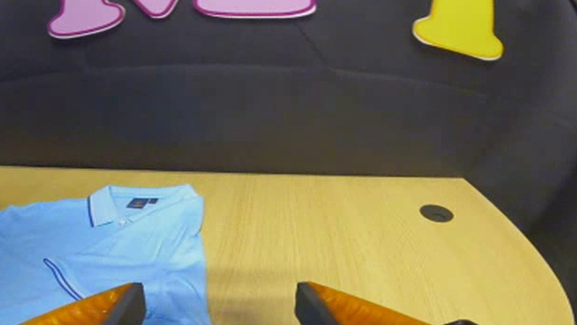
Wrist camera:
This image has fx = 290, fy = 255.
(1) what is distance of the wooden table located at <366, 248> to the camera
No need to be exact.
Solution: The range from the camera to the wooden table located at <366, 248> is 35 cm.
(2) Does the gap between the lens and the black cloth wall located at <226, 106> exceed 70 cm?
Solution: Nope.
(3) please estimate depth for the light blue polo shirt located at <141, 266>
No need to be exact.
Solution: The distance between the lens and the light blue polo shirt located at <141, 266> is 27 cm.
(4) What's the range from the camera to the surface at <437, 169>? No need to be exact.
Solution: The surface at <437, 169> sits 53 cm from the camera.
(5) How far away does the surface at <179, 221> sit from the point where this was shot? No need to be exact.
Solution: The distance between the lens and the surface at <179, 221> is 37 cm.
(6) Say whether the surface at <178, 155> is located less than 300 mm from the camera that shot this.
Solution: Nope.
